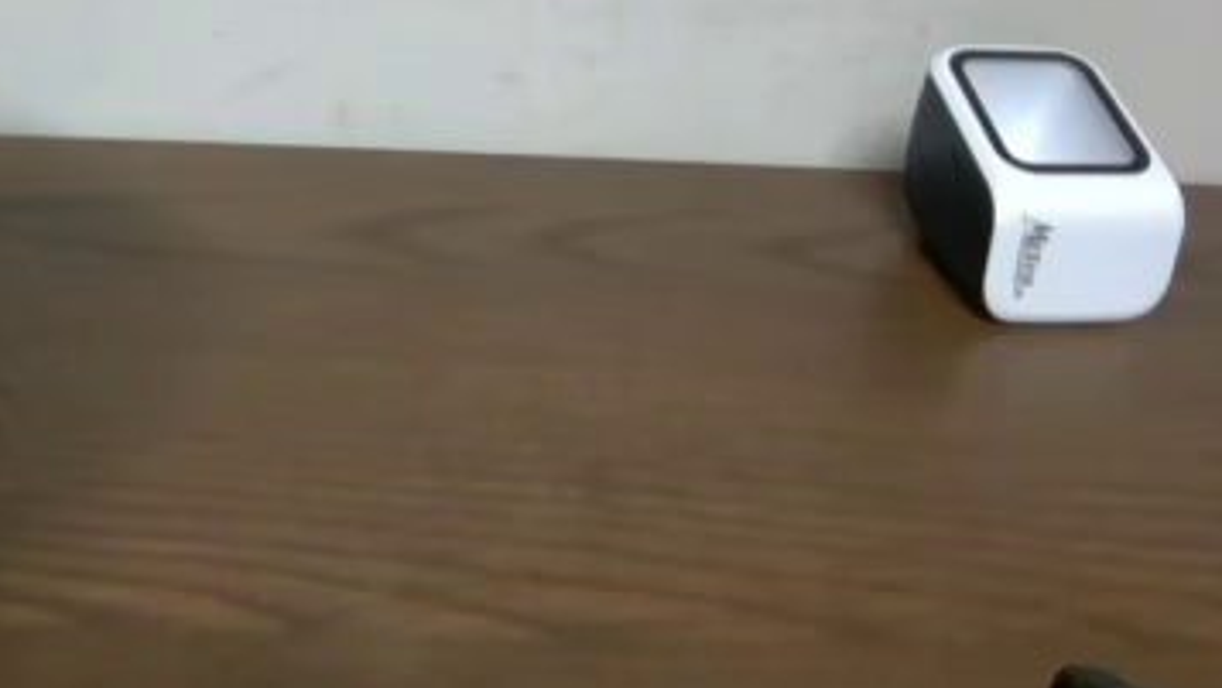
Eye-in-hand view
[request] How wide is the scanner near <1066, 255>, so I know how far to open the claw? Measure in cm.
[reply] 11.4 centimetres
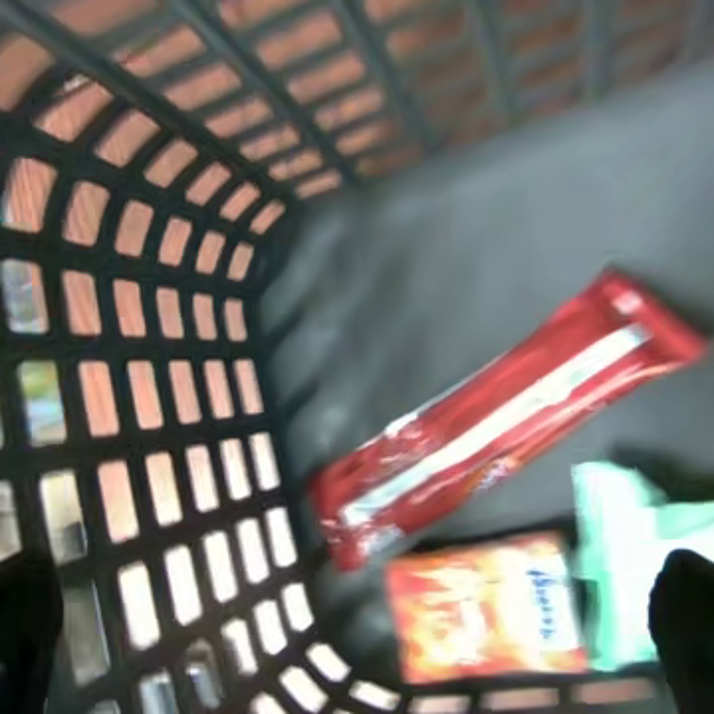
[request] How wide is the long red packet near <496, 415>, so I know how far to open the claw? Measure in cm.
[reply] 4.3 centimetres
